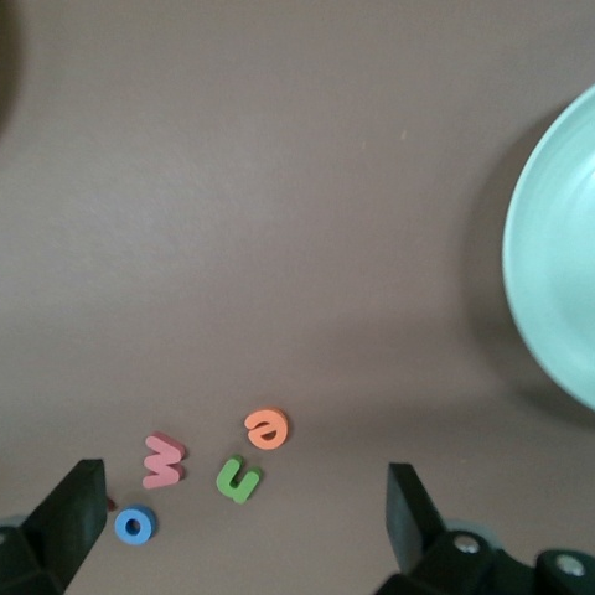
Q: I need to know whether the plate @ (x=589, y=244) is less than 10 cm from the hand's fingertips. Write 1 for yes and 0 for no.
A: 0
